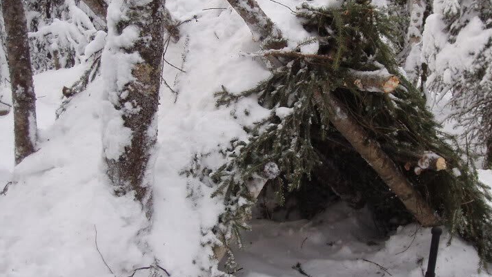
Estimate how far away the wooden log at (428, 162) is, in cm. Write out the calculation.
Endpoints: (405, 165), (446, 161)
Actual size ≈ 35.2 cm
Apparent size = √((446 - 405)² + (165 - 161)²) = 41 px
Focal length ≈ 420 px
Depth = focal length · actual size / apparent size = 420 · 35.2 / 41 = 360.6 cm
